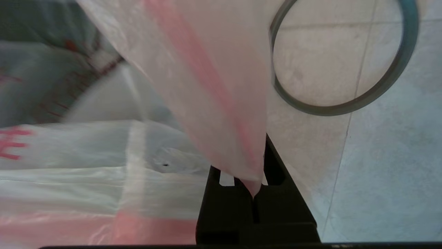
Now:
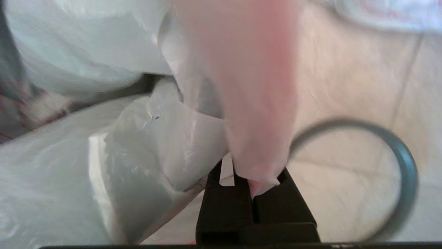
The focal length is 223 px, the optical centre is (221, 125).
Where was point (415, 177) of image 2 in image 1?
[417, 13]
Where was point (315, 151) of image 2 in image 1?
[303, 17]
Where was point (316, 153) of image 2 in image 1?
[305, 18]
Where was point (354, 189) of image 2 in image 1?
[351, 45]
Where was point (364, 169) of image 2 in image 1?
[359, 22]
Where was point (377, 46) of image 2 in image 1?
out of view
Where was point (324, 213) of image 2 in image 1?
[324, 76]
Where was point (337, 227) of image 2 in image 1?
[340, 87]
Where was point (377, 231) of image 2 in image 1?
[381, 82]
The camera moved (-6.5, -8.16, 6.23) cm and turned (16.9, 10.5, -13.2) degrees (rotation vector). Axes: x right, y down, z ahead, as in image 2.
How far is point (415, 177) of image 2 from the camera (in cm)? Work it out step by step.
Match in image 1: (417, 13)
Lens distortion: small
Corrected for the turn = (417, 13) rotated by (-16.9, -10.5, 13.2) degrees = (354, 128)
Parallax in x = 354 - 415 = -61 px
Pixels from centre = 354 - 221 = 133 px
Depth = (focal length * move right - pixels from centre * move ahead) / parallax = (223 * (-6.5) - 133 * 6.23) / (-61) = (-1449.5 - 828.59) / (-61) = -2278.09 / (-61) = 37.3 cm
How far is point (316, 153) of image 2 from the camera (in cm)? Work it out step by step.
Match in image 1: (305, 18)
Lens distortion: small
Corrected for the turn = (305, 18) rotated by (-16.9, -10.5, 13.2) degrees = (269, 108)
Parallax in x = 269 - 316 = -47 px
Pixels from centre = 269 - 221 = 48 px
Depth = (focal length * move right - pixels from centre * move ahead) / parallax = (223 * (-6.5) - 48 * 6.23) / (-47) = (-1449.5 - 299.04) / (-47) = -1748.54 / (-47) = 37.2 cm
